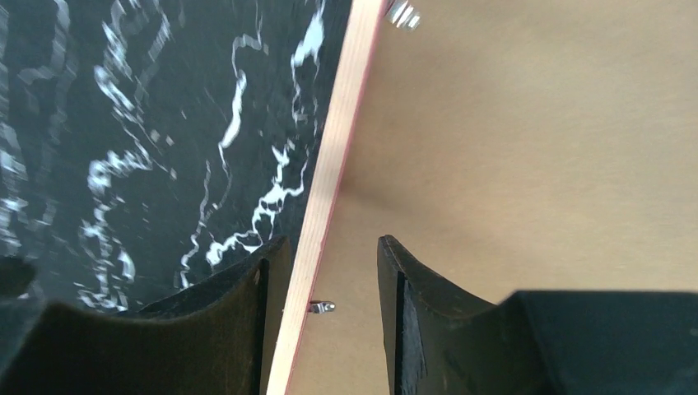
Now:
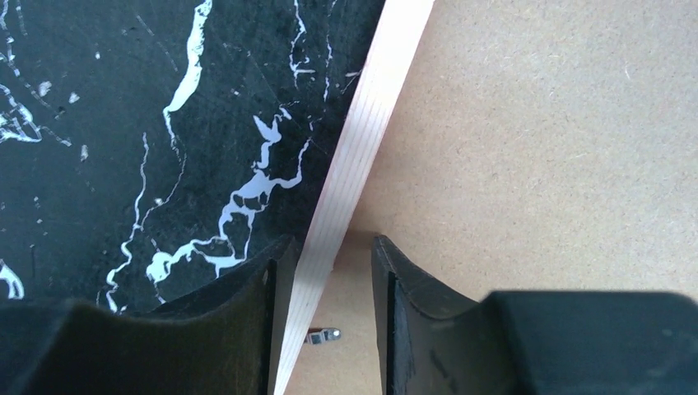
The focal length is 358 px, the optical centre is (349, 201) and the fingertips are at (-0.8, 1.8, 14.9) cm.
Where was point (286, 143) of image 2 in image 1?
[292, 164]
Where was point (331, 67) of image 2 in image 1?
[317, 114]
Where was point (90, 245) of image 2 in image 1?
[173, 237]
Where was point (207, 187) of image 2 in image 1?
[245, 195]
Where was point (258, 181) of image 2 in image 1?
[276, 191]
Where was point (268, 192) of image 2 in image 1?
[283, 199]
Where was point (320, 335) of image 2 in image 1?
[319, 306]
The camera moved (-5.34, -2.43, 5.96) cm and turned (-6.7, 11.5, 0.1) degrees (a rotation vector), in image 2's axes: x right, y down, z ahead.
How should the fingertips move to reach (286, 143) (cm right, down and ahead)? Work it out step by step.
Same point in image 1: (292, 164)
Lens distortion: small
Without the rotation = (292, 164) rotated by (6.7, -11.5, -0.1) degrees = (213, 118)
Parallax in x = 213 − 286 = -73 px
Pixels from centre = 213 − 349 = -136 px
Depth = (focal length × move right − pixels from centre × move ahead) / parallax = (358 × (-5.34) − (-136) × 5.96) / (-73) = (-1911.72 − (-810.56)) / (-73) = -1101.16 / (-73) = 15.1 cm
Right of the camera = (x − centre x) × depth / focal length = (286 − 349) × 15.1 / 358 = -2.7 cm
Down from the camera = (y − centre y) × depth / focal length = (143 − 201) × 15.1 / 358 = -2.4 cm
Offset = (right, down, depth) − fingertips = (-2.7, -2.4, 15.1) − (-0.8, 1.8, 14.9) = (-1.9, -4.2, 0.2) cm
Between the fingers? no
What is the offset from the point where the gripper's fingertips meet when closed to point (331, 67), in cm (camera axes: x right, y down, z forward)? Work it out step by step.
Same point in image 1: (317, 114)
Lens distortion: small
Without the rotation = (317, 114) rotated by (6.7, -11.5, -0.1) degrees = (239, 64)
Parallax in x = 239 − 331 = -92 px
Pixels from centre = 239 − 349 = -110 px
Depth = (focal length × move right − pixels from centre × move ahead) / parallax = (358 × (-5.34) − (-110) × 5.96) / (-92) = (-1911.72 − (-655.6)) / (-92) = -1256.12 / (-92) = 13.7 cm
Right of the camera = (x − centre x) × depth / focal length = (331 − 349) × 13.7 / 358 = -0.7 cm
Down from the camera = (y − centre y) × depth / focal length = (67 − 201) × 13.7 / 358 = -5.1 cm
Offset = (right, down, depth) − fingertips = (-0.7, -5.1, 13.7) − (-0.8, 1.8, 14.9) = (0.1, -6.9, -1.2) cm
Between the fingers? no
